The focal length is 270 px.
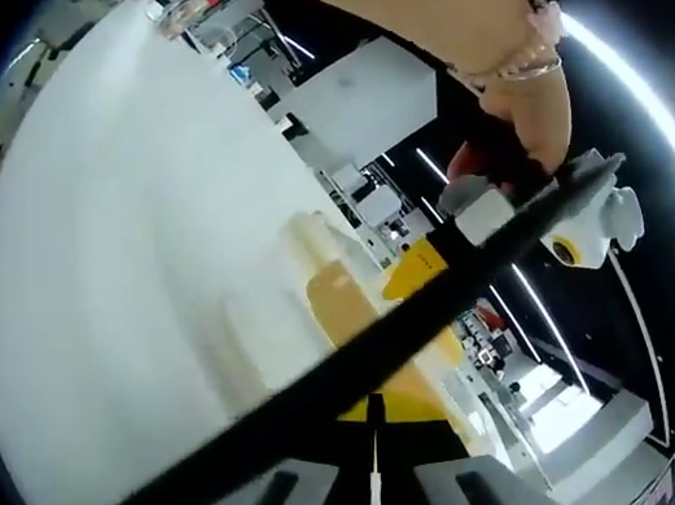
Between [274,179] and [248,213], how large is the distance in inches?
10.07

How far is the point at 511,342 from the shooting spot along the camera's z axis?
414.1cm

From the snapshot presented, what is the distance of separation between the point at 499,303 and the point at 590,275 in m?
2.09

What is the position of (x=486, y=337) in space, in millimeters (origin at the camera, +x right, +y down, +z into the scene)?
(2684, 1533, 4265)

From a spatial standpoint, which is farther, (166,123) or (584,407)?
(584,407)

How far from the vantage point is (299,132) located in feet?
8.94

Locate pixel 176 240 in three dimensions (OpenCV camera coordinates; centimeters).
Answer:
(-11.0, -1.0, 16.3)

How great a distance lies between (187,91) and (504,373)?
560.4 centimetres

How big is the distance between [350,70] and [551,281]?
14.202 ft

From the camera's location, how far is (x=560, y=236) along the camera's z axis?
13.8 cm

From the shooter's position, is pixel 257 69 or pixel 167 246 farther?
pixel 257 69

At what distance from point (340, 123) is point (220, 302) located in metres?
3.12

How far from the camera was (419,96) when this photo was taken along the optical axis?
297.5 centimetres

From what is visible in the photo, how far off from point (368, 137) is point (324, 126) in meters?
0.63

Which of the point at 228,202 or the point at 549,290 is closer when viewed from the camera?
the point at 228,202

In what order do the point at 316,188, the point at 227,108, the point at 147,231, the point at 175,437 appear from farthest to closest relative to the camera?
the point at 316,188
the point at 227,108
the point at 147,231
the point at 175,437

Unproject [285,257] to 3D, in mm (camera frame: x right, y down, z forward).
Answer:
(-61, 5, 316)

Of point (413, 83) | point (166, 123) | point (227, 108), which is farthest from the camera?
point (413, 83)

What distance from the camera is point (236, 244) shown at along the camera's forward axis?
23.5 centimetres

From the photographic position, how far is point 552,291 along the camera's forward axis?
135.89 inches

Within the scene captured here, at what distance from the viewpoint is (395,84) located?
2764mm

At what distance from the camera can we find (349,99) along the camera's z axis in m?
2.92

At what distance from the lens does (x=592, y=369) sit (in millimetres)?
2979
